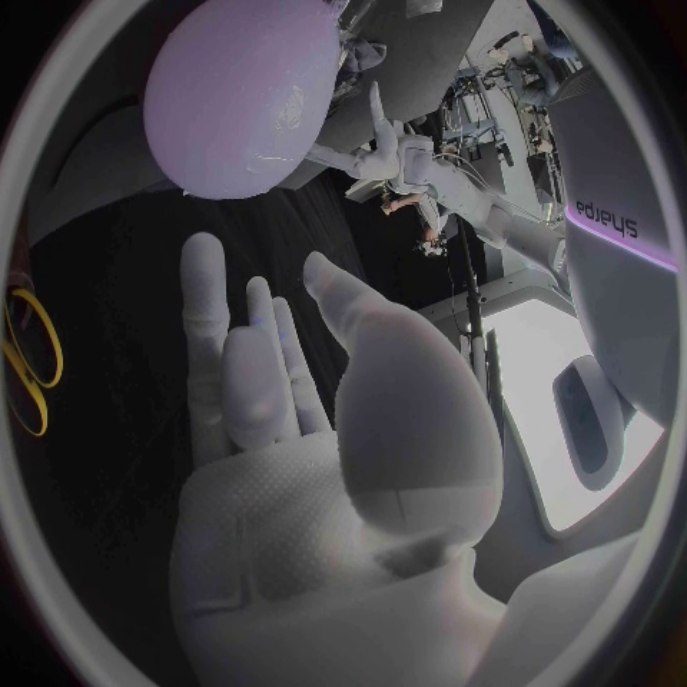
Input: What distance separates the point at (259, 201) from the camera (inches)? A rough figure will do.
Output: 38in.
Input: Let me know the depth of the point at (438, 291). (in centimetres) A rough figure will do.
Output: 282cm.
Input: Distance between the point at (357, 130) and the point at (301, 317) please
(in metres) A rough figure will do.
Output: 0.87m.
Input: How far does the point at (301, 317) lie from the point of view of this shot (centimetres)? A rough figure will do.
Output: 118cm.
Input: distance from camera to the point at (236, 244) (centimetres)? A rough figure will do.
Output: 77cm.
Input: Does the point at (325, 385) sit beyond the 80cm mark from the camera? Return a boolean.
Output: True
